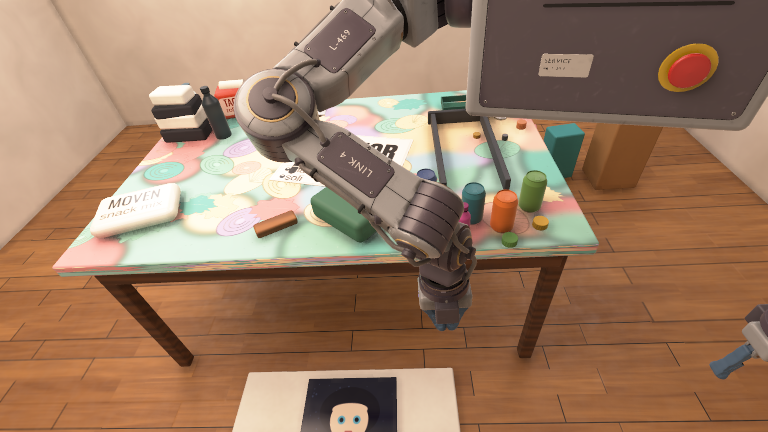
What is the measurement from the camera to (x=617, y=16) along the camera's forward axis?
364mm

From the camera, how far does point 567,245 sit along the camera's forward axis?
104.3cm

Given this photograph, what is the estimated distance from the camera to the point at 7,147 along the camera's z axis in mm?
2426

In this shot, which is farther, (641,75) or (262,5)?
(262,5)

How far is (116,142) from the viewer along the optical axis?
325.4 cm

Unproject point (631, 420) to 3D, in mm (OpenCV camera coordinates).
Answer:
(893, 738, 1372)

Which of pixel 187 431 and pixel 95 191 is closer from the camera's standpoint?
pixel 187 431

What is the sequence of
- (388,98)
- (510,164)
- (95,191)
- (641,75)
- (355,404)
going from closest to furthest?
(641,75), (510,164), (355,404), (388,98), (95,191)

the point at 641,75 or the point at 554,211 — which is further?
the point at 554,211

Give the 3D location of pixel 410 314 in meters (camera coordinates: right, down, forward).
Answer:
(0.123, 0.459, 1.771)

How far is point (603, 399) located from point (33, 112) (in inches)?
146.07

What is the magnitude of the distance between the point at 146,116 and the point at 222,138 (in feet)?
7.722

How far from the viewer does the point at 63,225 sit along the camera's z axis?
2.478m

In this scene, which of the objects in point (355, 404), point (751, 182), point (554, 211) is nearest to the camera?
point (554, 211)

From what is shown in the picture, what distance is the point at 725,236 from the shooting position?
195.2cm

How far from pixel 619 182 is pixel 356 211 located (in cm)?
187.7

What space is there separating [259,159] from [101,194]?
194.4 centimetres

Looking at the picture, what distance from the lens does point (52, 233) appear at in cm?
242.7

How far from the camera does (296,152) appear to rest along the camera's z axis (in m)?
0.410

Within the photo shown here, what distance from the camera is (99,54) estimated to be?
9.964 ft

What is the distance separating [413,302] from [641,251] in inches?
46.91

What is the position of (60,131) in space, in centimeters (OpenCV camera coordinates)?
(-238.4, -62.3, 280.4)

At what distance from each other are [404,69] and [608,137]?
5.364ft
